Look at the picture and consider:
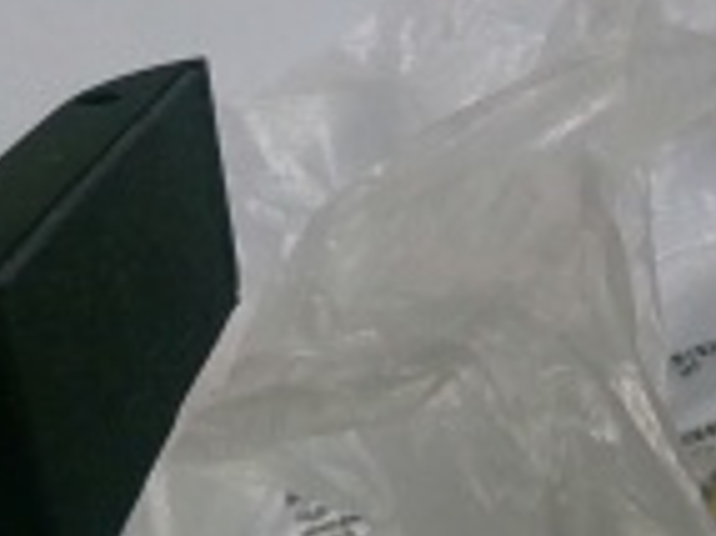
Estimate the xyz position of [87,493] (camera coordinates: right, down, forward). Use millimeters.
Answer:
(-20, 17, 89)

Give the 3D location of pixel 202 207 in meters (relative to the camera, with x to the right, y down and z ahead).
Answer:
(-0.014, -0.006, 0.108)

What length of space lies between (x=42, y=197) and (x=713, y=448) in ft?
0.629

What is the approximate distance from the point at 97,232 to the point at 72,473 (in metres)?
0.018

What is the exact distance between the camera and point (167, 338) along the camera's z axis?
0.102 m

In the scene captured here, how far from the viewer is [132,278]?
0.310 ft

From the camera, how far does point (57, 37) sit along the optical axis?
12.42 inches

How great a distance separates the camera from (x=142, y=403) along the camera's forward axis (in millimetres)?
98

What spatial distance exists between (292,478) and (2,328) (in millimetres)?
152

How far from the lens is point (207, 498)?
23.0 centimetres

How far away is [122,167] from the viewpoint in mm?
92

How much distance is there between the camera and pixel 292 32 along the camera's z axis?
1.069ft

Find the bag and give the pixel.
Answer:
(623, 252)

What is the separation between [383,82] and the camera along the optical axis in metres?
0.297
